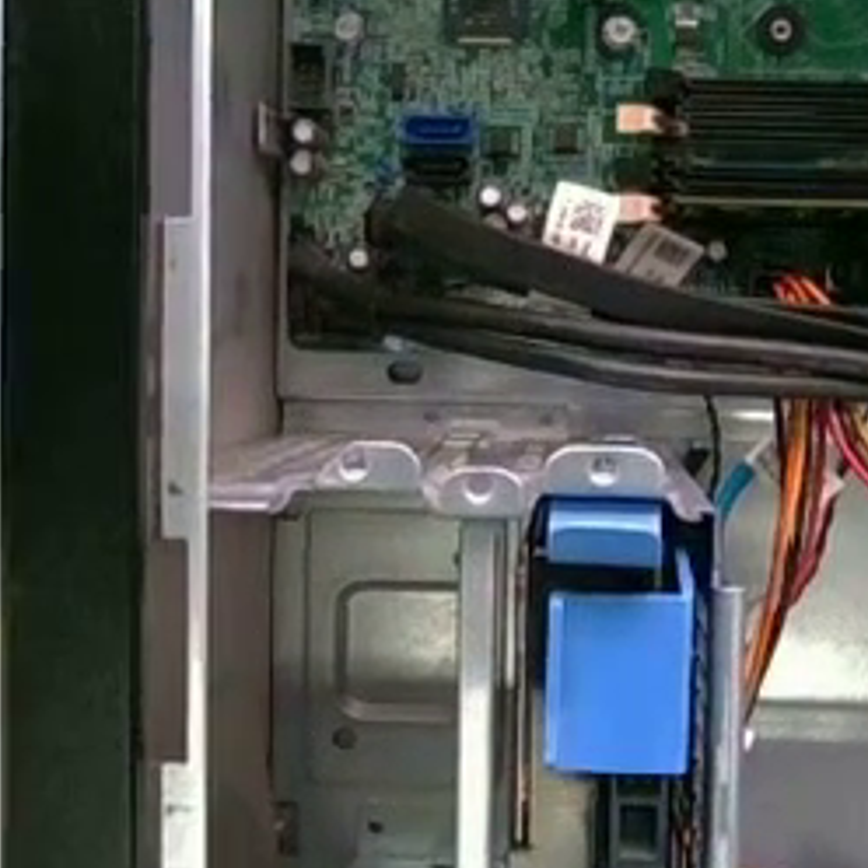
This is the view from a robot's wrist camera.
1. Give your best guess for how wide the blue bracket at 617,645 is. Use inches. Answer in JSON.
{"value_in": 0.8}
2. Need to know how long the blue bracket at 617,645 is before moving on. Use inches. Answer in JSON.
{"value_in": 1.6}
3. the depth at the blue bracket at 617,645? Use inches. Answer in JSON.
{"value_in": 8.0}
